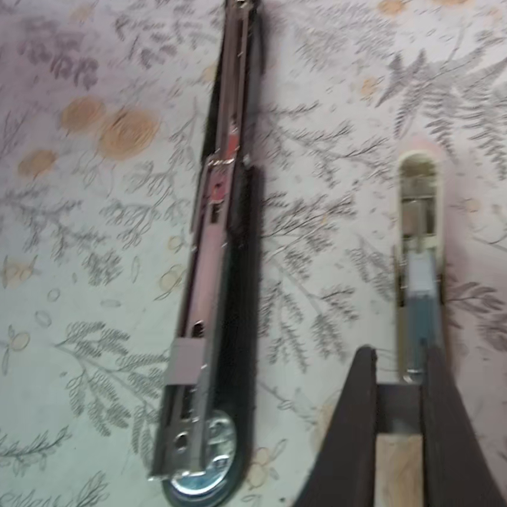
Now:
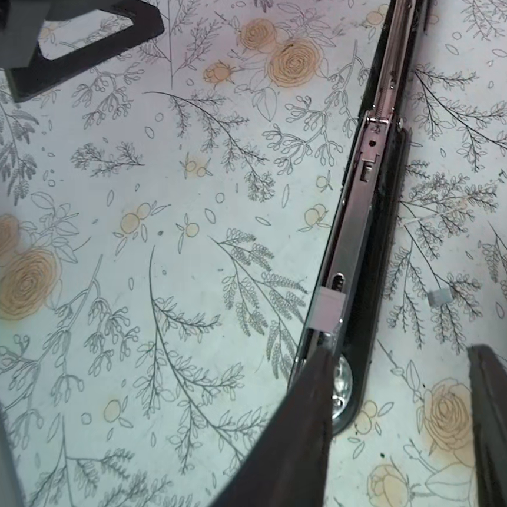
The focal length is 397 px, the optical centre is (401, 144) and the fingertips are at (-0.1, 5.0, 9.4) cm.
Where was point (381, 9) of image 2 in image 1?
[215, 63]
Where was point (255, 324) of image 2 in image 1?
[114, 419]
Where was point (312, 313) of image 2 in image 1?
[170, 369]
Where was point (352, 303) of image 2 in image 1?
[219, 348]
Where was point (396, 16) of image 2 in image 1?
[226, 65]
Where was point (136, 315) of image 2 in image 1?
out of view
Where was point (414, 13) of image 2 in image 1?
[246, 59]
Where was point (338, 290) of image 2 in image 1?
[199, 337]
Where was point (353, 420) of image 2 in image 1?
[244, 476]
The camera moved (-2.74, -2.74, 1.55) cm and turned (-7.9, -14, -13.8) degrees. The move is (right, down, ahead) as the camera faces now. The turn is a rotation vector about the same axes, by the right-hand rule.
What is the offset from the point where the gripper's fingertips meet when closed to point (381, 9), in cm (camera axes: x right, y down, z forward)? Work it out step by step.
In image 1: (215, 63)
Lens distortion: small
With the camera's turn undone = (215, 63) rotated by (7.9, 14, 13.8) degrees = (347, -18)
Parallax in x = 347 - 381 = -34 px
Pixels from centre = 347 - 401 = -54 px
Depth = (focal length * move right - pixels from centre * move ahead) / parallax = (397 * (-2.74) - (-54) * 1.55) / (-34) = (-1087.78 - (-83.7)) / (-34) = -1004.08 / (-34) = 29.5 cm
Right of the camera ≈ -1.5 cm
Down from the camera ≈ -9.4 cm
Offset = (right, down, depth) - fingertips = (-1.5, -9.4, 29.5) - (-0.1, 5.0, 9.4) = (-1.4, -14.4, 20.1) cm
Would closing now pinch that exact spot? no
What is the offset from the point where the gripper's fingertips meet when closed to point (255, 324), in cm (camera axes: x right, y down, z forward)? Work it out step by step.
In image 1: (114, 419)
Lens distortion: small
With the camera's turn undone = (114, 419) rotated by (7.9, 14, 13.8) degrees = (216, 266)
Parallax in y = 266 - 324 = -58 px
Pixels from centre = 266 - 144 = 122 px
Depth = (focal length * move down - pixels from centre * move ahead) / parallax = (397 * (-2.74) - 122 * 1.55) / (-58) = (-1087.78 - 189.1) / (-58) = -1276.88 / (-58) = 22.0 cm
Right of the camera ≈ -8.2 cm
Down from the camera ≈ 9.4 cm
Offset = (right, down, depth) - fingertips = (-8.2, 9.4, 22.0) - (-0.1, 5.0, 9.4) = (-8.1, 4.4, 12.6) cm
Would closing now pinch that exact spot? no
